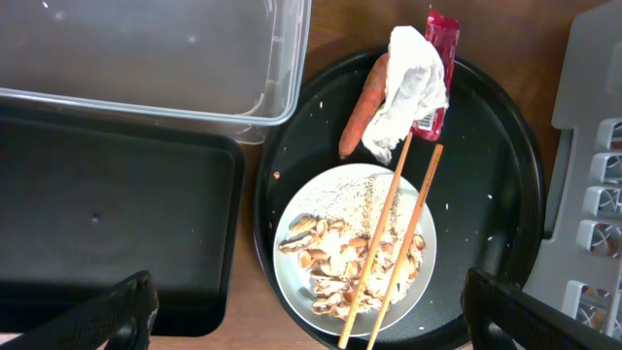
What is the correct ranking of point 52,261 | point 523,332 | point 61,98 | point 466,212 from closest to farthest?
point 523,332 → point 61,98 → point 52,261 → point 466,212

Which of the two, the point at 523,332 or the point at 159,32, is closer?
the point at 523,332

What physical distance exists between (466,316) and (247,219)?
268mm

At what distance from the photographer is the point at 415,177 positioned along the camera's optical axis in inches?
14.91

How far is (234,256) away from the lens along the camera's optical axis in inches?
13.10

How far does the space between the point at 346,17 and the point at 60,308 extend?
42.3cm

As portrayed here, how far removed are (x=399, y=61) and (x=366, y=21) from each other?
0.081 m

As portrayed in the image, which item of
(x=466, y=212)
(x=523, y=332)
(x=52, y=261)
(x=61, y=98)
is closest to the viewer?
(x=523, y=332)

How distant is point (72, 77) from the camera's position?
11.93 inches

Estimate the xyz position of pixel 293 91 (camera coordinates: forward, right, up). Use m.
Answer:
(0.252, -0.015, 0.067)

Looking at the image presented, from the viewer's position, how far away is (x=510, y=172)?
0.407 metres

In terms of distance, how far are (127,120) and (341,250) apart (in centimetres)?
25.4

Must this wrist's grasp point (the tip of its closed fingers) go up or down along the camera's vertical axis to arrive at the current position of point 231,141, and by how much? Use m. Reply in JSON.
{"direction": "up", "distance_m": 0.069}

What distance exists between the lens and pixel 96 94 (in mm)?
307

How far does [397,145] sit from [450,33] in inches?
5.32

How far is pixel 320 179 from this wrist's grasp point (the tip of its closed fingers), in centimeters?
24.4

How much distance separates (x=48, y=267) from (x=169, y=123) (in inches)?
6.97

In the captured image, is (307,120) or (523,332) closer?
(523,332)

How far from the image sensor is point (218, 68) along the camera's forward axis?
33.2 cm

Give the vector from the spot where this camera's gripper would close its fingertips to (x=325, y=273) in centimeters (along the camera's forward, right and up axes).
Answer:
(24.2, 1.4, -7.1)

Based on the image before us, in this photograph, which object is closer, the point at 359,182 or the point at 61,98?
the point at 61,98

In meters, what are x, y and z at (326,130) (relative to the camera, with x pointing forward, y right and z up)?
(0.354, 0.015, 0.050)

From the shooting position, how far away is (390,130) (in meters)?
0.351

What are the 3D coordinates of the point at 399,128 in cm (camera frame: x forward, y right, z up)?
(35.0, 9.7, 5.2)

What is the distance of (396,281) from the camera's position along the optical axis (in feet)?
1.146

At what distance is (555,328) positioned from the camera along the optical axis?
0.201ft

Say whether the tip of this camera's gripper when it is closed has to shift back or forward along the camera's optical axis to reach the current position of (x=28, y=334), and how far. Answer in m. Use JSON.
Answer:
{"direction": "back", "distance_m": 0.035}
